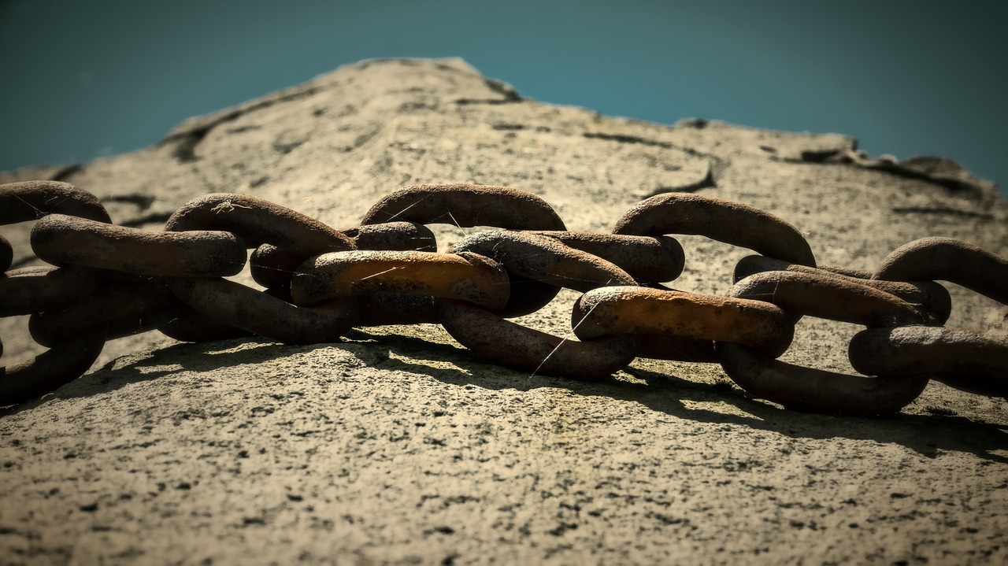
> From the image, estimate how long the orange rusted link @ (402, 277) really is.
I make the orange rusted link @ (402, 277) about 3.7in.
